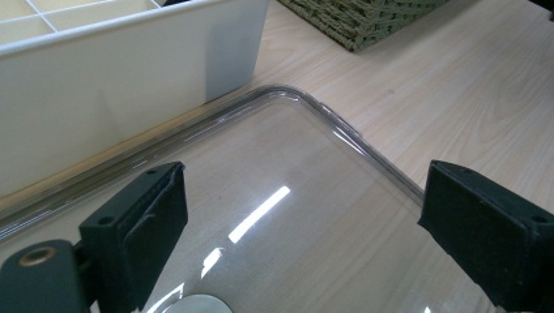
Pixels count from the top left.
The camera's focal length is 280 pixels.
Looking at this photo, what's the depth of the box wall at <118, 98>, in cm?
Approximately 13.9 cm
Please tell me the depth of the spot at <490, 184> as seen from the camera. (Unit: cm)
Approximately 7.3 cm
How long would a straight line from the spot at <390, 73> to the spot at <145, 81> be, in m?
Approximately 0.209 m
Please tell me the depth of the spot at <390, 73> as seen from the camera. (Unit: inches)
Approximately 10.2 in
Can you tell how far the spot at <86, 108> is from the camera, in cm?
Approximately 13.1 cm
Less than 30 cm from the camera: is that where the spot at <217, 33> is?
Yes
